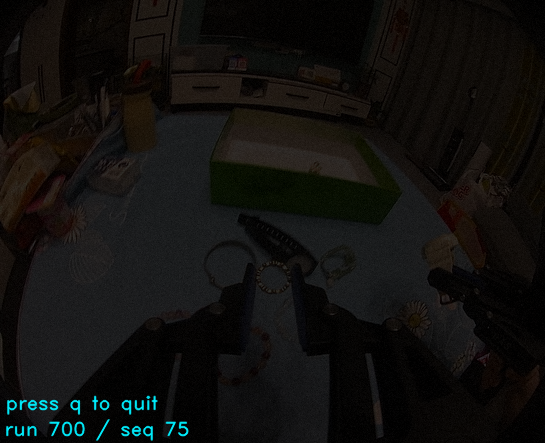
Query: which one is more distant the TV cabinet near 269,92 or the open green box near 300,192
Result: The TV cabinet.
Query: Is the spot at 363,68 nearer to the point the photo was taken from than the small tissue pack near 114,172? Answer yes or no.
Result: no
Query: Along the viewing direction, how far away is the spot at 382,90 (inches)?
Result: I'd say 81.4 in.
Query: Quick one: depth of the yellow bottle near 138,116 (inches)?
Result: It's 11.7 in away.
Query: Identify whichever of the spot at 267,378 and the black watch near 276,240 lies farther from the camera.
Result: That's the black watch near 276,240.
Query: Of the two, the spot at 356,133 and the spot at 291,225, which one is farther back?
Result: I'd go with the spot at 356,133.
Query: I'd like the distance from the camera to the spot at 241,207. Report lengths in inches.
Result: Roughly 11.4 in from the viewpoint.
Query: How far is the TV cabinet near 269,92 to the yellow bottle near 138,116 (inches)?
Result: They're about 64.8 in apart.
